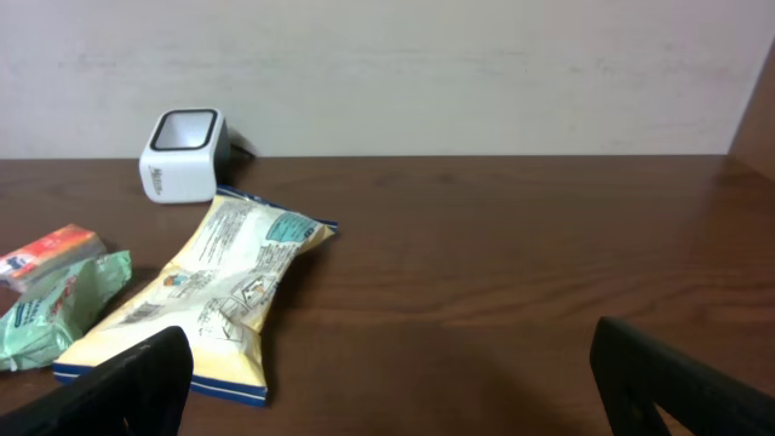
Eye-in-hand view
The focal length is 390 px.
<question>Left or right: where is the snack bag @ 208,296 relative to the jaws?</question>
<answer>Left, that's it.</answer>
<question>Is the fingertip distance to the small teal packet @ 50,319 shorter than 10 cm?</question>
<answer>no</answer>
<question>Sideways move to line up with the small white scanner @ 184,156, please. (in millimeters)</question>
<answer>237 mm left, roughly.</answer>
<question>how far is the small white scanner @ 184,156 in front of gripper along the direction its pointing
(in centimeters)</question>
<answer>Around 37.4 cm to go.</answer>
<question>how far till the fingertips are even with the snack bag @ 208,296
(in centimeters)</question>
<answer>Roughly 16.4 cm.</answer>
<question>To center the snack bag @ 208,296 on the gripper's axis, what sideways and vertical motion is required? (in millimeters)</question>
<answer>Aligning the claw with the snack bag @ 208,296 in gripper coordinates takes 129 mm left and 101 mm down.</answer>
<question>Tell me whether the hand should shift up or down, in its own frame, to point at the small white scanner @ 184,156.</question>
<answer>It's down in the gripper's frame.</answer>
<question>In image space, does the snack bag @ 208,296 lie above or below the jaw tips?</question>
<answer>In the image, the snack bag @ 208,296 is above the jaw tips.</answer>
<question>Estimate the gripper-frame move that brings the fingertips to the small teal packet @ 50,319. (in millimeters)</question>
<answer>It's 236 mm left, 108 mm down and 146 mm forward.</answer>
